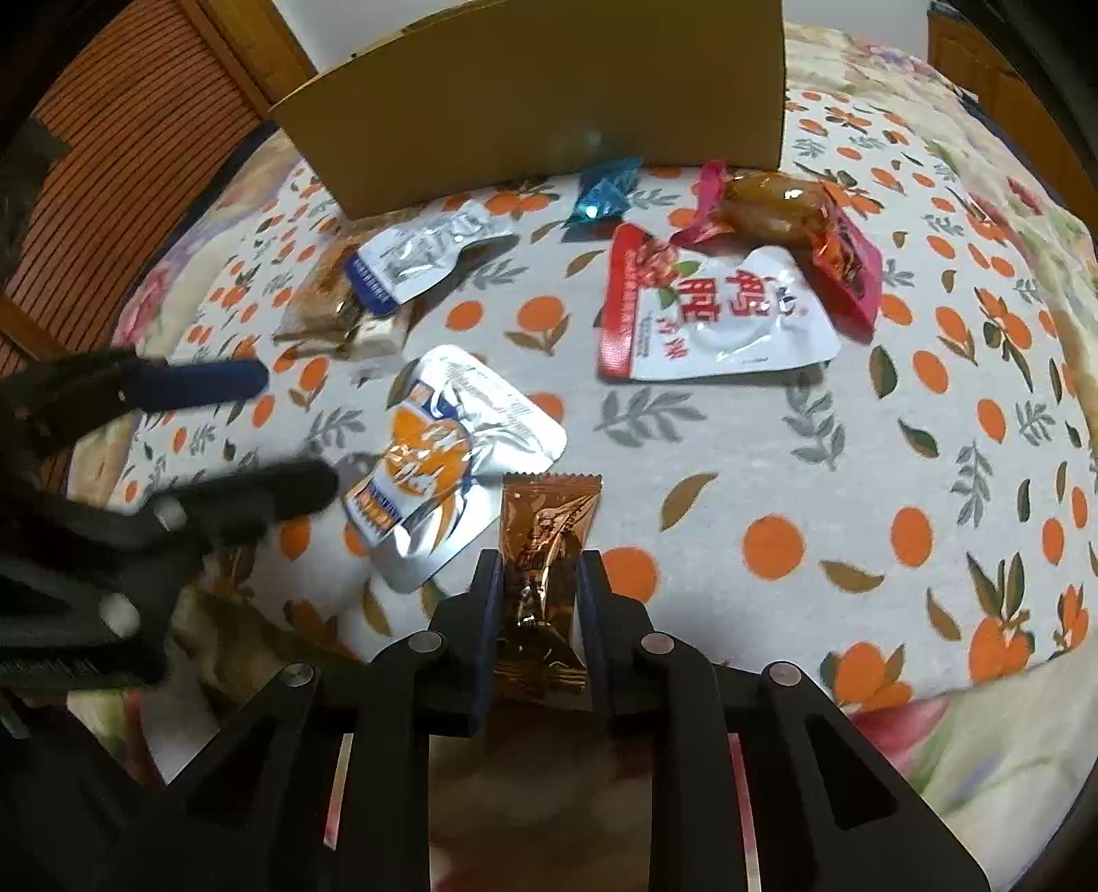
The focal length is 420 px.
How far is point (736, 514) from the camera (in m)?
0.12
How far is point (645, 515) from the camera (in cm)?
13.2
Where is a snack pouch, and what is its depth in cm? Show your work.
Pixel: (463, 429)
Edges: (362, 534), (511, 386)
Apparent size = sqrt((511 - 362)**2 + (534 - 386)**2) = 210 px
Real size ~ 8.0 cm
Depth = focal length * real size / apparent size = 420 * 8.0 / 210 = 16.0 cm
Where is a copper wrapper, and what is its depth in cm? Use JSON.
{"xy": [547, 512], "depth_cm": 12.7}
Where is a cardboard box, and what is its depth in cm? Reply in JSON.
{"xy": [455, 137], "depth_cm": 20.0}
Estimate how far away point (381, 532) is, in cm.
14.9
